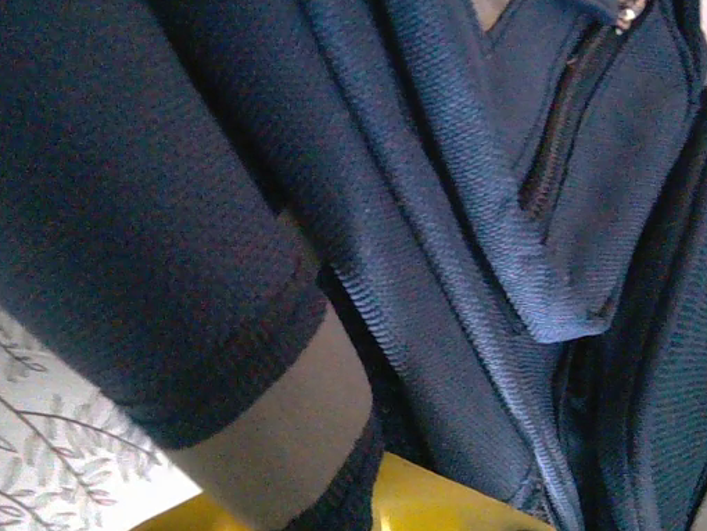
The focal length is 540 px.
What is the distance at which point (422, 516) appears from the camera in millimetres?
72

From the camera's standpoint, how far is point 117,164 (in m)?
0.062

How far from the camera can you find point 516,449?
13.4 centimetres

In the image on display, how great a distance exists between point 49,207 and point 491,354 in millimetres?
97

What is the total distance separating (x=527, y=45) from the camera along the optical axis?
15.9 cm

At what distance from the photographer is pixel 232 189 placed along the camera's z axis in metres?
0.072

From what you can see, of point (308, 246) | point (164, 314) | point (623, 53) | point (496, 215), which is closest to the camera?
point (164, 314)

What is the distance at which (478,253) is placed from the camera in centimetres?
12.7

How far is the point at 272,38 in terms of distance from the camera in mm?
88

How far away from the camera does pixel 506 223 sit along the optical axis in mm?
122

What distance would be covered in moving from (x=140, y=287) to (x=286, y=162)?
39 millimetres

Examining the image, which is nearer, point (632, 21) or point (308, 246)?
point (308, 246)

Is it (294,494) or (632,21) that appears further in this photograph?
(632,21)

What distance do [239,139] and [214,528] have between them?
2.37 inches

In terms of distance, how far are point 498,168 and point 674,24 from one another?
0.130 metres

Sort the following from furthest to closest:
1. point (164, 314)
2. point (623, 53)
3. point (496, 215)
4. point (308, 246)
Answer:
1. point (623, 53)
2. point (496, 215)
3. point (308, 246)
4. point (164, 314)

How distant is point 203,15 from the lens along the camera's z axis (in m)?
0.083

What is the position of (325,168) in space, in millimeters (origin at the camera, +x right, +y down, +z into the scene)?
(-5, -17, 95)

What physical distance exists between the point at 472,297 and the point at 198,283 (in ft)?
0.233

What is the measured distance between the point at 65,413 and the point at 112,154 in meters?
0.070

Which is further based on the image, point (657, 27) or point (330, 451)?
point (657, 27)

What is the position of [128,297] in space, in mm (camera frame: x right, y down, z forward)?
(-27, 4, 62)

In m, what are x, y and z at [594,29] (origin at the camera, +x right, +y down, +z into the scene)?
(0.077, -0.075, 0.176)
